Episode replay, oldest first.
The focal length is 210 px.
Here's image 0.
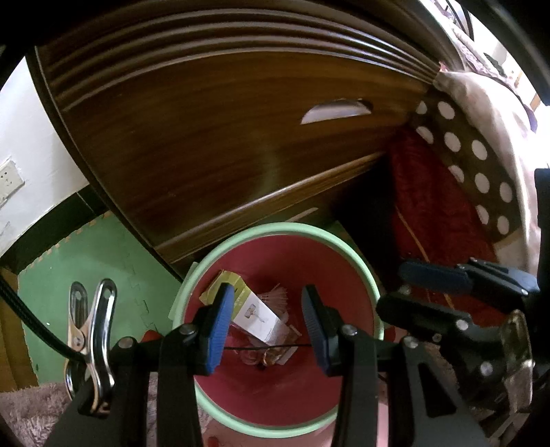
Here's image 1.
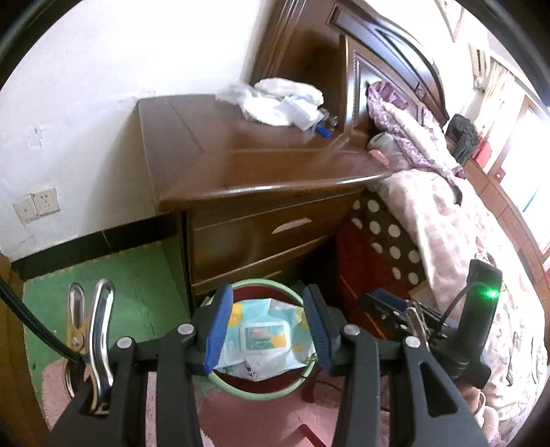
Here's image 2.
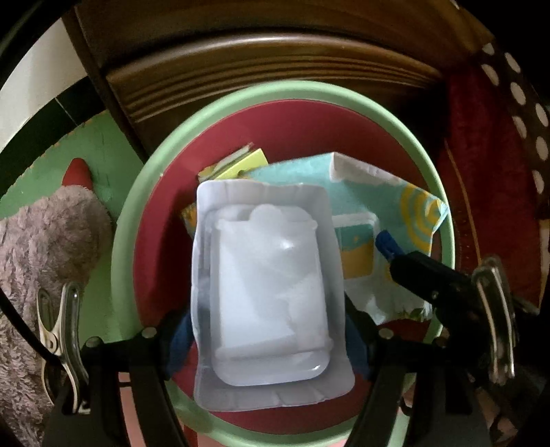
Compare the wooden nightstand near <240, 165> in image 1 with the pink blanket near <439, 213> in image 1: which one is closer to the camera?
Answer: The wooden nightstand.
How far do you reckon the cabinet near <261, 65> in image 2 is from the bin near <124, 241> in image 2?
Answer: 13.5 centimetres.
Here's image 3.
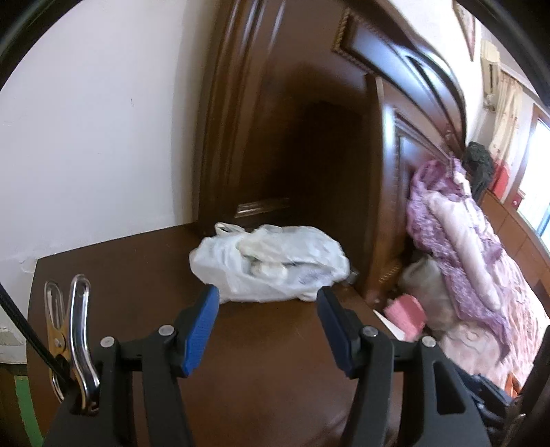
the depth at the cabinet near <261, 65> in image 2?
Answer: 10.4 centimetres.
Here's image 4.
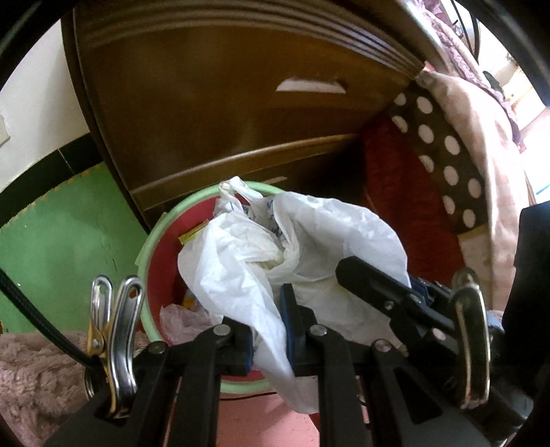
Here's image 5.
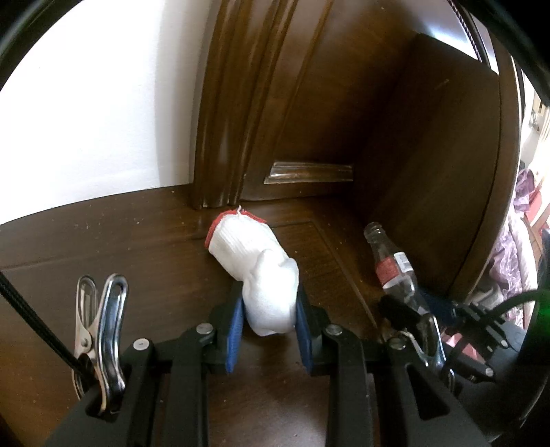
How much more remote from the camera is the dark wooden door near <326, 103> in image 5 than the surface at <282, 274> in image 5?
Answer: 3.2 centimetres.
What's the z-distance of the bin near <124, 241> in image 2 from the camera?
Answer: 9.6 centimetres.
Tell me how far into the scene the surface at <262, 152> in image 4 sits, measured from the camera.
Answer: 25.4 centimetres.
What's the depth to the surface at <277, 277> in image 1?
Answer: 58.9 centimetres.
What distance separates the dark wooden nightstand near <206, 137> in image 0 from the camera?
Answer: 11.9 centimetres.
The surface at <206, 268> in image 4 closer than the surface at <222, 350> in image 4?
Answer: No.
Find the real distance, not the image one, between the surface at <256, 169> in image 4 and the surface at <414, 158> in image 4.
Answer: 27.1 centimetres.
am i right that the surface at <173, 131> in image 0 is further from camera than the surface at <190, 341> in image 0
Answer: Yes.
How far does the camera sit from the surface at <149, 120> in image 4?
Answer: 12.0 centimetres.
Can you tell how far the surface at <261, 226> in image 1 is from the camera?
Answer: 33.6 centimetres.
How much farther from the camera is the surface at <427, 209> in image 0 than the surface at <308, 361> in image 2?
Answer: 21.7 centimetres.
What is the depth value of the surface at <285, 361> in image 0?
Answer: 38.1 centimetres.
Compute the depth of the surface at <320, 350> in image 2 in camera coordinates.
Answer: 8.6 centimetres.
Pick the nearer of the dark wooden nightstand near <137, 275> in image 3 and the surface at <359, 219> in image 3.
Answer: The dark wooden nightstand near <137, 275> in image 3.
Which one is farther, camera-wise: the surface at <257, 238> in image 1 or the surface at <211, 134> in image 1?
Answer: The surface at <257, 238> in image 1.
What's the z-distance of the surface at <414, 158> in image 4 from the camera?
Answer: 27.9 centimetres.
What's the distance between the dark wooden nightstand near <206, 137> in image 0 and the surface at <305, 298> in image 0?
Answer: 11.4 centimetres.
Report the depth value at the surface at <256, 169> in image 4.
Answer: 28.8 centimetres.
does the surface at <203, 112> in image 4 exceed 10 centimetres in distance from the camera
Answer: Yes.
